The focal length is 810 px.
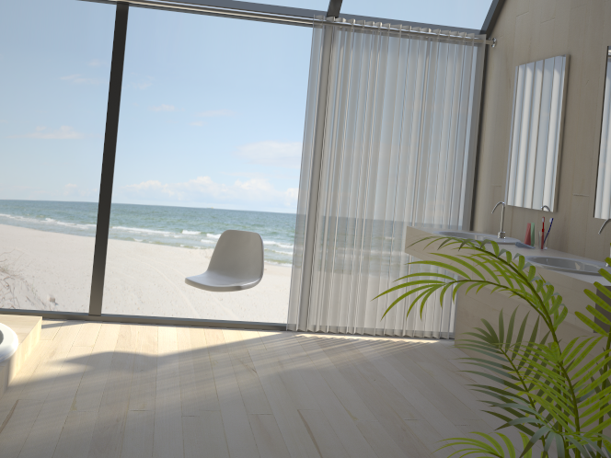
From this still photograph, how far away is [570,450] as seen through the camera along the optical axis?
3.59 metres

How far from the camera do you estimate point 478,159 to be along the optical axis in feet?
18.4

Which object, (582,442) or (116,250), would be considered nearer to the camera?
(582,442)

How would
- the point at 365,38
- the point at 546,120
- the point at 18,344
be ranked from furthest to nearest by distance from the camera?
the point at 365,38 → the point at 546,120 → the point at 18,344

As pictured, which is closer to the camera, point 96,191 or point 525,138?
point 525,138

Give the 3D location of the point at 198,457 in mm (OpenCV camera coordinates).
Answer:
(-399, 846, 3125)

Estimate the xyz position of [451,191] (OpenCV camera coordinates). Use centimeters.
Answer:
(98, -25, 547)

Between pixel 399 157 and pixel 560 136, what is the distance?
1.28 meters

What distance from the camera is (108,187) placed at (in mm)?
5229

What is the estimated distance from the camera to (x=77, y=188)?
15046 millimetres

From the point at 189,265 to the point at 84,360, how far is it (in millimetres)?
11332

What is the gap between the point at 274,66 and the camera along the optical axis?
15412 mm

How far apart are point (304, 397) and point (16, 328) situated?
5.19ft

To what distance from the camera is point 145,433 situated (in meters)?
3.33

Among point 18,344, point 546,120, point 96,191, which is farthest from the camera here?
point 96,191

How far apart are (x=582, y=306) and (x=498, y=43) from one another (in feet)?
9.04

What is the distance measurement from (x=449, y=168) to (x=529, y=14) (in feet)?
3.78

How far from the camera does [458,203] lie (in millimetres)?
5499

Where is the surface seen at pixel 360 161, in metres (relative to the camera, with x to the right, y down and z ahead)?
(0.36, -0.45, 5.36)

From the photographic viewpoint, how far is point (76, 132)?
1492cm

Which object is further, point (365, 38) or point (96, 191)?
point (96, 191)

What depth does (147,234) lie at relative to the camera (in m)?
15.4

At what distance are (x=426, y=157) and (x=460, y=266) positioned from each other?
1.25 meters
